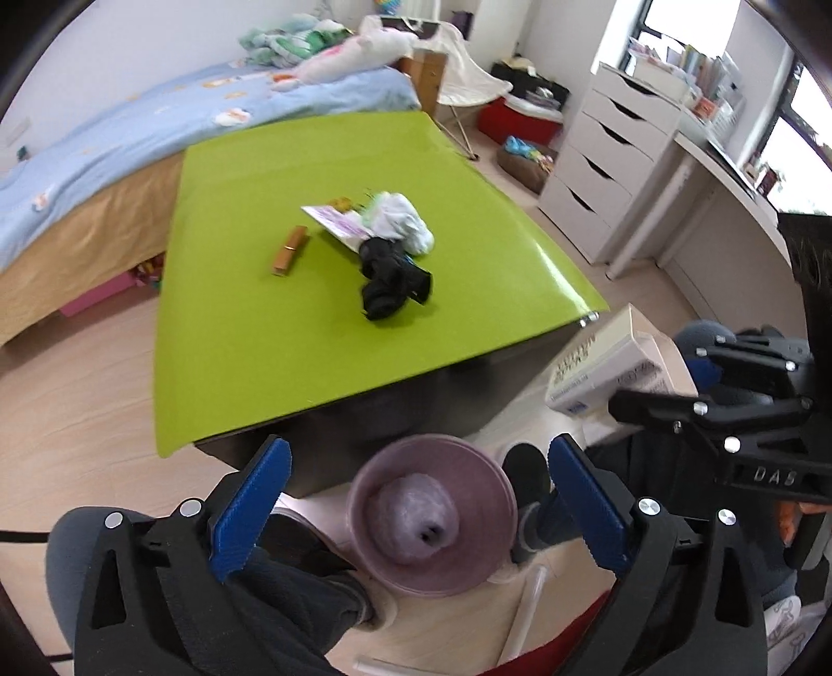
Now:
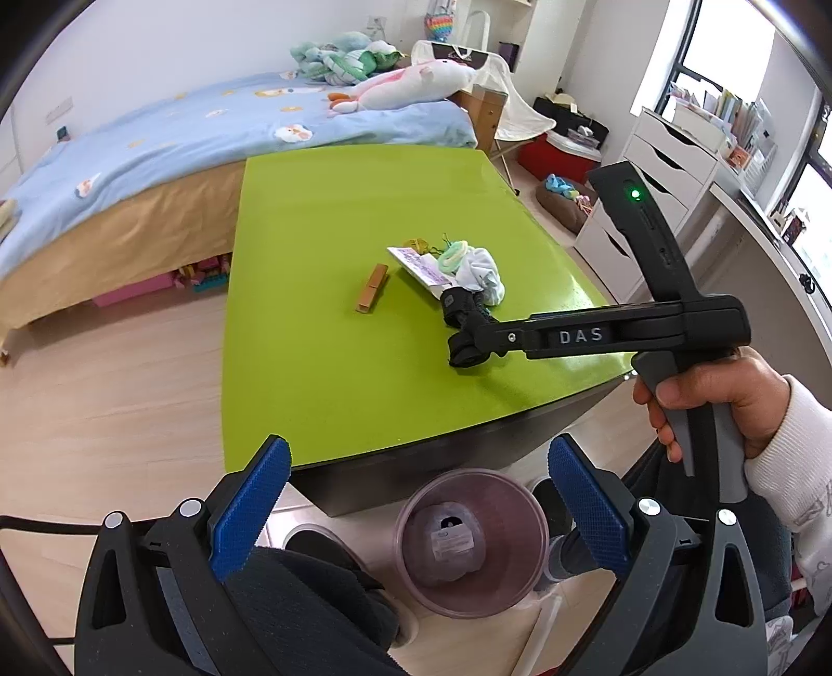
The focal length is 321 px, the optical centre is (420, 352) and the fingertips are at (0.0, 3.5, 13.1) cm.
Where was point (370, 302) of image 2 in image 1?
[286, 264]
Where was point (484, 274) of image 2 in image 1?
[400, 220]
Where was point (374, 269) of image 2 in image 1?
[291, 231]
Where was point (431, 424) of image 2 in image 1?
[345, 381]
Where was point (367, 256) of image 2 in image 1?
[287, 220]
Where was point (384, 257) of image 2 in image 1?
[301, 218]
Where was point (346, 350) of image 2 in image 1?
[260, 314]
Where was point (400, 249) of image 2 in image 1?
[316, 208]
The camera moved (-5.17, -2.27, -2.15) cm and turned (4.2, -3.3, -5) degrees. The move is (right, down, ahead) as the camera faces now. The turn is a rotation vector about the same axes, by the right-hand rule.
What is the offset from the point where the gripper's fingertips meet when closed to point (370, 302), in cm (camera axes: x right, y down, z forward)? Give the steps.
Match in image 1: (286, 264)
Lens distortion: too large to triangulate
Depth by eye: about 29.2 cm
Right of the camera = (x - centre x) * depth / focal length = (370 - 420) * 29.2 / 321 = -4.5 cm
Down from the camera = (y - centre y) * depth / focal length = (302 - 352) * 29.2 / 321 = -4.5 cm
From the fingertips = (right, down, depth) - fingertips = (-4.5, -4.5, 29.2) - (0.0, 3.5, 13.1) = (-4.5, -8.0, 16.1) cm
Between the fingers? no
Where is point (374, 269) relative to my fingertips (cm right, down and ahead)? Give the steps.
Match in image 1: (291, 231)
Lens distortion: too large to triangulate
Depth by eye: about 31.5 cm
Right of the camera: about -4.7 cm
Down from the camera: about -8.4 cm
From the fingertips = (right, down, depth) - fingertips = (-4.7, -8.4, 31.5) - (0.0, 3.5, 13.1) = (-4.7, -11.9, 18.4) cm
Between the fingers? no
